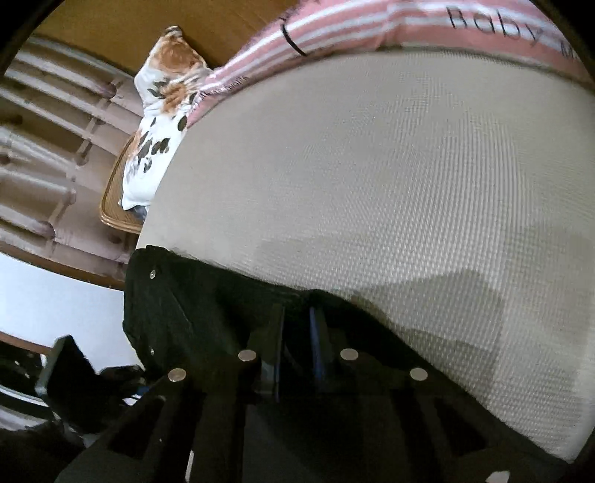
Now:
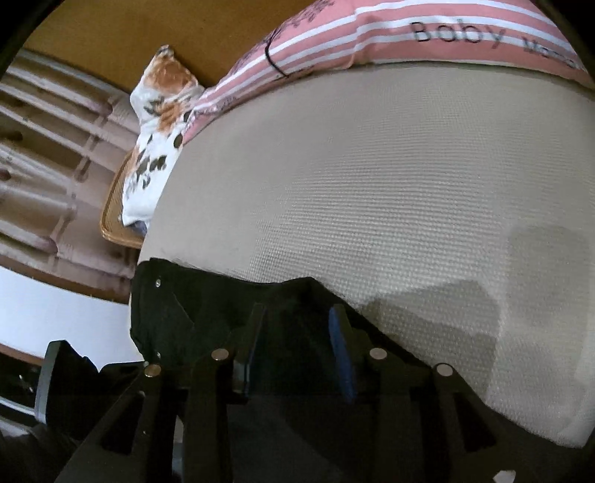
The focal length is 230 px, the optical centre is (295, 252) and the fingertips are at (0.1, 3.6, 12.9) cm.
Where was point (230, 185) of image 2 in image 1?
[236, 167]
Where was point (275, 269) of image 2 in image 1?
[277, 257]
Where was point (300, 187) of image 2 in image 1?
[309, 172]
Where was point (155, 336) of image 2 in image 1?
[149, 331]
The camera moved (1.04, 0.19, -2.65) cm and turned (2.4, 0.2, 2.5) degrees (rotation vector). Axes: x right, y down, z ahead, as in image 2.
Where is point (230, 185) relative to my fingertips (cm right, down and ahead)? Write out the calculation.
In image 1: (236, 167)
Lens distortion: small
With the camera's turn undone = (236, 167) rotated by (-2.4, -0.2, -2.5) degrees = (233, 180)
Disparity in y = 180 − 185 = -5 px, too small to triangulate
Depth ≈ 28.4 cm
Right of the camera ≈ -8.6 cm
Down from the camera ≈ -8.8 cm
From the fingertips = (right, down, depth) − fingertips = (-8.6, -8.8, 28.4) − (0.1, 3.6, 12.9) = (-8.7, -12.4, 15.5) cm
Between the fingers? no
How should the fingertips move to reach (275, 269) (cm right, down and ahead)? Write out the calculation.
In image 1: (277, 257)
Lens distortion: small
With the camera's turn undone = (277, 257) rotated by (-2.4, -0.2, -2.5) degrees = (277, 267)
Disparity in x = 277 − 275 = 2 px, too small to triangulate
Depth ≈ 19.6 cm
Right of the camera = (x − centre x) × depth / focal length = (275 − 295) × 19.6 / 230 = -1.7 cm
Down from the camera = (y − centre y) × depth / focal length = (269 − 252) × 19.6 / 230 = 1.4 cm
From the fingertips = (right, down, depth) − fingertips = (-1.7, 1.4, 19.6) − (0.1, 3.6, 12.9) = (-1.8, -2.2, 6.7) cm
Between the fingers? no
